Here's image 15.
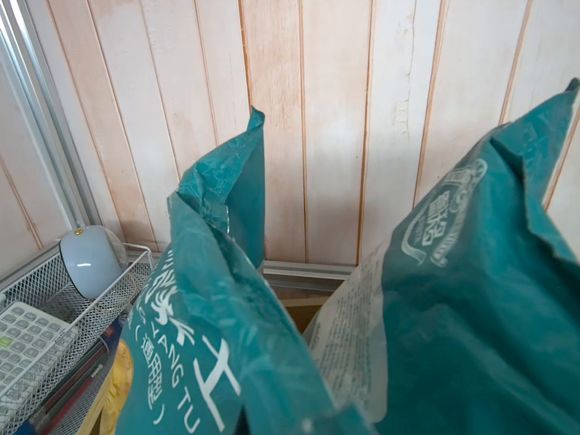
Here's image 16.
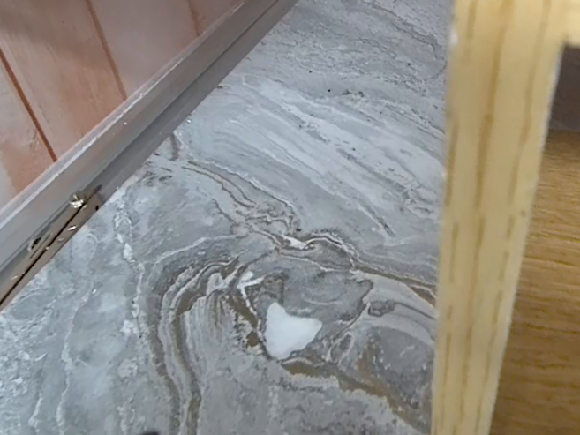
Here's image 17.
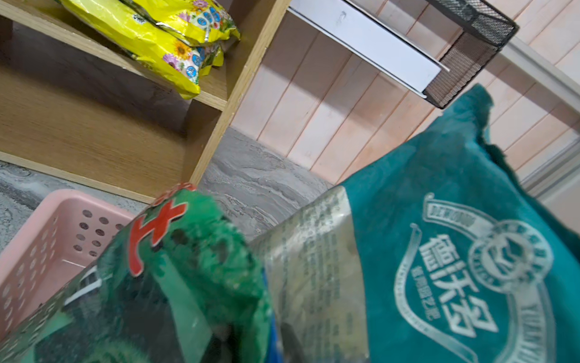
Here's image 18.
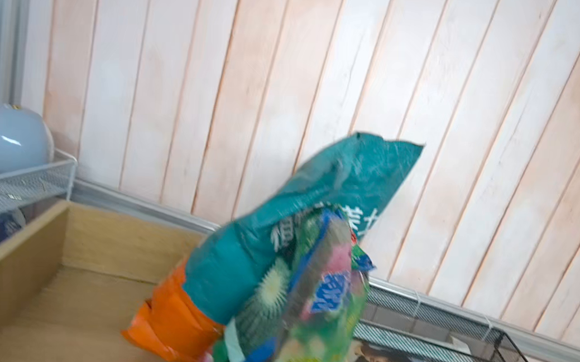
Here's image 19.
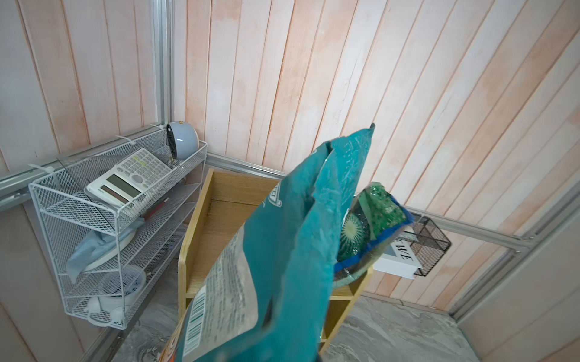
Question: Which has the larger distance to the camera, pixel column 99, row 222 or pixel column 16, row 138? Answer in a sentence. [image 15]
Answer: Pixel column 99, row 222, it's more distant.

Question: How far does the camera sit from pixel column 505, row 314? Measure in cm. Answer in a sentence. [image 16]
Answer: The depth is 8.4 cm.

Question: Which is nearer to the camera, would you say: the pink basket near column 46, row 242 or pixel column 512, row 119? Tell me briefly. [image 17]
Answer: the pink basket near column 46, row 242

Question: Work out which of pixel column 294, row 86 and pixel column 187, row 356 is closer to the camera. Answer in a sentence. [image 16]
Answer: Pixel column 187, row 356 is closer to the camera.

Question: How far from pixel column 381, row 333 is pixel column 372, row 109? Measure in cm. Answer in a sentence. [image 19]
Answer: I'd say 67.0 cm.

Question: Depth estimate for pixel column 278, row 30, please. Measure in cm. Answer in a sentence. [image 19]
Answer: That's 49.4 cm.

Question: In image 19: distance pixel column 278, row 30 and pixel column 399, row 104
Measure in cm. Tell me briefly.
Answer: Just about 36.2 cm.

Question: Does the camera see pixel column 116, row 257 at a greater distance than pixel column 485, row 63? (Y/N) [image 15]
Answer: Y

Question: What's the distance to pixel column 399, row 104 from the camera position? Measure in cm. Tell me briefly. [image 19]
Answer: Close to 54.8 cm.

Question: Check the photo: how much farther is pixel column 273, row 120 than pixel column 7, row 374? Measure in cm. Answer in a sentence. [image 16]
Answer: Pixel column 273, row 120 sits 6.5 cm further back.

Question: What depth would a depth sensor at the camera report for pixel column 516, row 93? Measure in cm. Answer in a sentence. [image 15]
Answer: That's 32.9 cm.

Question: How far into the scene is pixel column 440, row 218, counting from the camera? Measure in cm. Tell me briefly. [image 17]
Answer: Depth: 13.9 cm.

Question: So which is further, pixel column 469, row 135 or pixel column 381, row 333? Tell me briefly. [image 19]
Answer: pixel column 381, row 333

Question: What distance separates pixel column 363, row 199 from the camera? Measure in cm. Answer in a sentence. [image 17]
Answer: That's 18.4 cm.

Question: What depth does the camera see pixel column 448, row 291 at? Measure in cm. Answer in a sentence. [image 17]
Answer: That's 12.1 cm.

